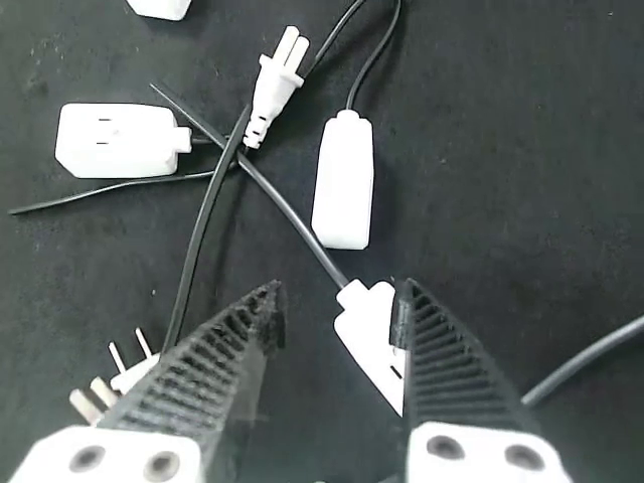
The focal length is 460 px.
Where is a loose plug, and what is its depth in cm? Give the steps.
Location: (273, 85)
Opposite edges: (270, 126), (290, 26)
Size in the image = √((290 − 270)² + (126 − 26)²) = 102 px
Actual size ≈ 4.4 cm
Depth = focal length × actual size / size in the image = 460 × 4.4 / 102 = 19.8 cm
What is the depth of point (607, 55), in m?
0.193
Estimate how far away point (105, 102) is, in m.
0.234
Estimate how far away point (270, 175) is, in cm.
20.9
